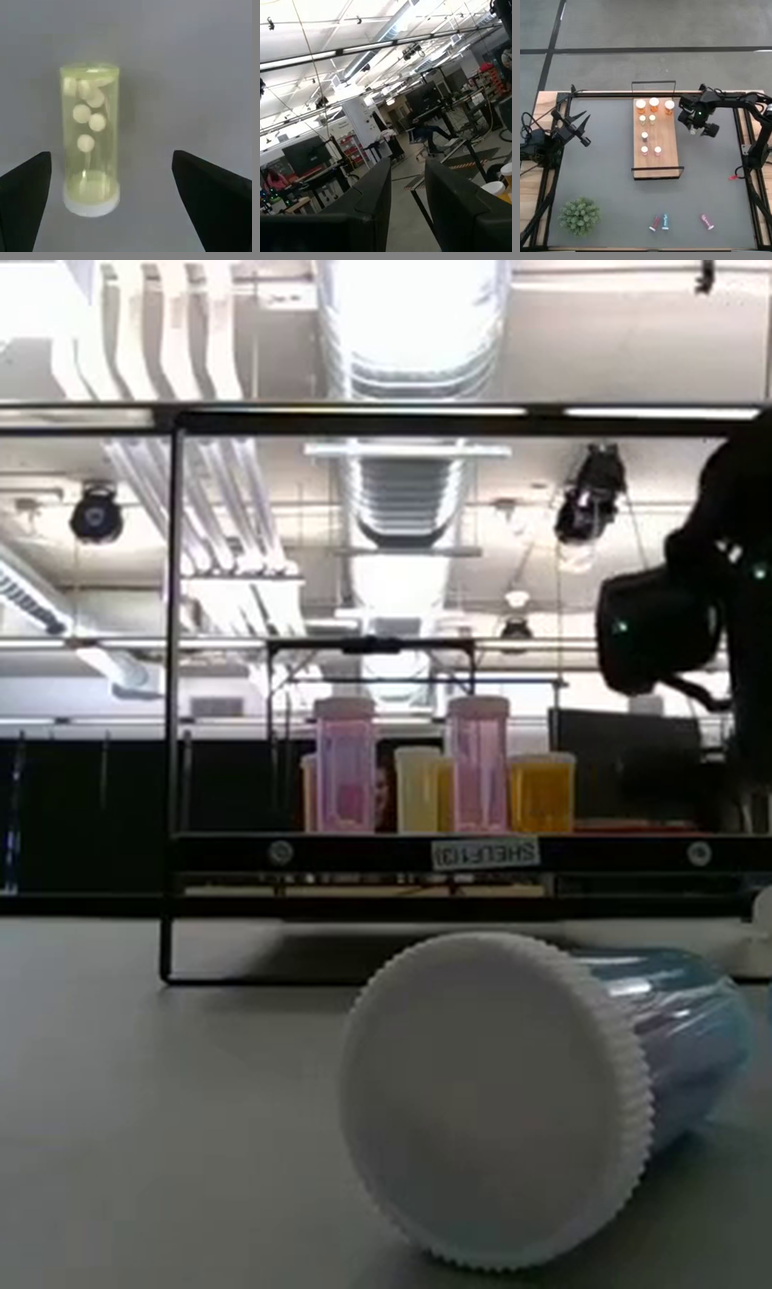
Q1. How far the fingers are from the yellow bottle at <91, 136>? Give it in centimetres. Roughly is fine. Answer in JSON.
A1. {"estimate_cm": 2}

